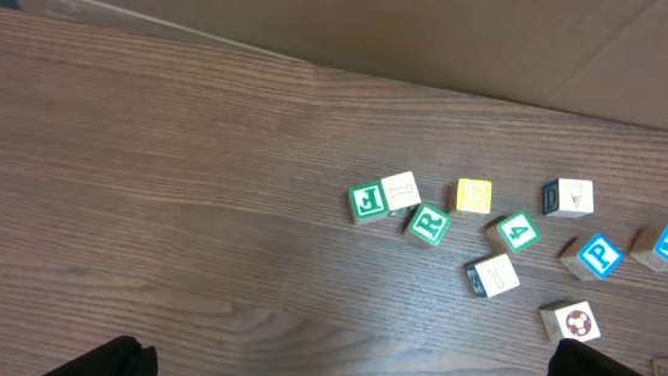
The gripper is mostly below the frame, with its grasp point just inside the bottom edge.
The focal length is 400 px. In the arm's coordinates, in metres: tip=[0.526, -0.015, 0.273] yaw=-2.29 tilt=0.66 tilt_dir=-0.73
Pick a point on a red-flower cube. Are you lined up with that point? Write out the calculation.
Red-flower cube: at (577, 322)
Where the gripper would land, going straight down: (333, 319)
Error right in the picture ≈ 0.207 m
Error up in the picture ≈ -0.001 m
Picture right, in the arm's axes = (cos(yaw), sin(yaw)) = (cos(-2.29), sin(-2.29)) = (-0.659, -0.752)
Picture up, in the arm's axes = (-sin(yaw), cos(yaw)) = (0.752, -0.659)
Move = error right × picture right + error up × picture up = 0.207 × (-0.659, -0.752) + (-0.001) × (0.752, -0.659) = (-0.137, -0.155) m
Goal = tip + move = (0.526, -0.015) + (-0.137, -0.155) = (0.389, -0.170) m
Distance to move = √((-0.137)² + (-0.155)²) = 0.207 m
Lined up (within 0.02 m)? 0.207 ≥ 0.02, so no
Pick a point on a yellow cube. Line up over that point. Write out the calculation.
Yellow cube: at (473, 197)
Where the gripper would land, going straight down: (333, 319)
Error right in the picture ≈ 0.126 m
Error up in the picture ≈ 0.109 m
Picture right, in the arm's axes = (cos(yaw), sin(yaw)) = (cos(-2.29), sin(-2.29)) = (-0.659, -0.752)
Picture up, in the arm's axes = (-sin(yaw), cos(yaw)) = (0.752, -0.659)
Move = error right × picture right + error up × picture up = 0.126 × (-0.659, -0.752) + 0.109 × (0.752, -0.659) = (-0.001, -0.167) m
Goal = tip + move = (0.526, -0.015) + (-0.001, -0.167) = (0.525, -0.182) m
Distance to move = √((-0.001)² + (-0.167)²) = 0.167 m
Lined up to begin with (within 0.02 m)? 0.167 ≥ 0.02, so no
